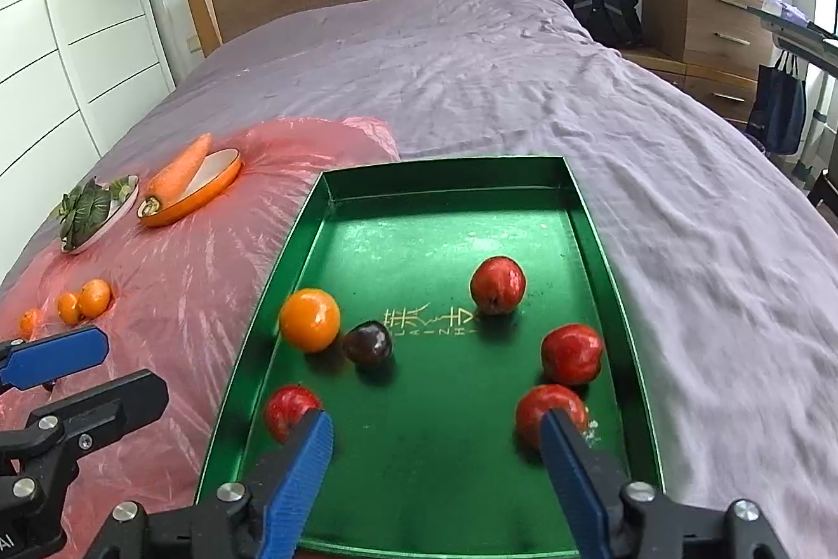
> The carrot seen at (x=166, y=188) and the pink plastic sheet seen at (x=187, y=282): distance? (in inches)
9 inches
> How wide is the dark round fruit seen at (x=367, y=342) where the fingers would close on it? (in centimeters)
3 centimeters
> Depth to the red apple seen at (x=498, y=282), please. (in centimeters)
22 centimeters
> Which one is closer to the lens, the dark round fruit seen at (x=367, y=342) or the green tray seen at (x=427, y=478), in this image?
the green tray
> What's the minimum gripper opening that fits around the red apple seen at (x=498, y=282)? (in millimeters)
33 millimeters
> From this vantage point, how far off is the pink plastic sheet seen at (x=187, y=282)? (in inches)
12 inches
